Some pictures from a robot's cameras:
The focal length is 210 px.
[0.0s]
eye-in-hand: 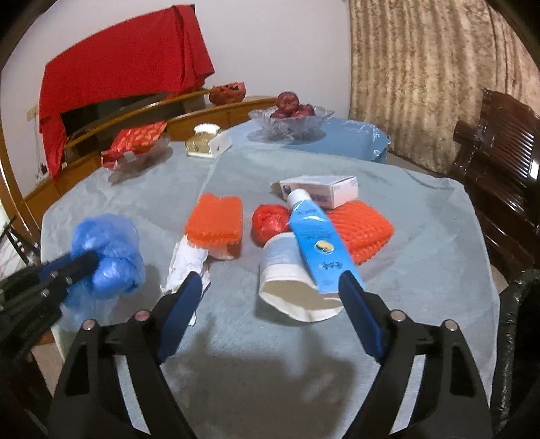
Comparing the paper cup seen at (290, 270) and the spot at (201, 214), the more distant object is the spot at (201, 214).
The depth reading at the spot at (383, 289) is 18.6 cm.
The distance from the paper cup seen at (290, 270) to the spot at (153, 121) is 136.0 cm.
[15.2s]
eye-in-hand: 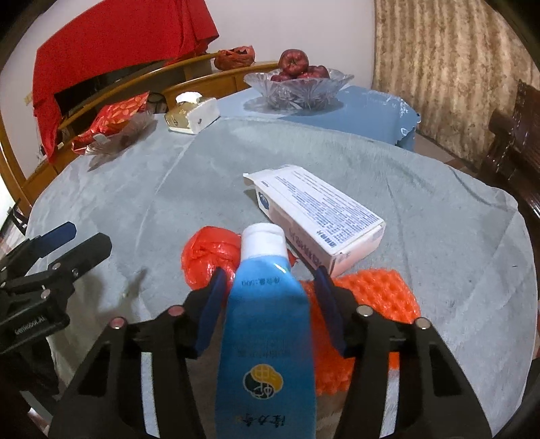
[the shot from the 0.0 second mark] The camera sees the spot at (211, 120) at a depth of 113.5 cm.
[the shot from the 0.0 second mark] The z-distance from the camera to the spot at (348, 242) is 19.9 cm.
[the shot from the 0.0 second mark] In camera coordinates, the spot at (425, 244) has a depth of 22.1 cm.
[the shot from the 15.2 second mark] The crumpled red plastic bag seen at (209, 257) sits 12.8 cm from the camera.
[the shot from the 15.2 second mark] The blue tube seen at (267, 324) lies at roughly 8.4 cm from the camera.
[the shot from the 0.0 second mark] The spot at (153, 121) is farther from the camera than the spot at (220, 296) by 85.0 cm.
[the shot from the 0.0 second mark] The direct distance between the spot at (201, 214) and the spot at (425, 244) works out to 29.4 cm.
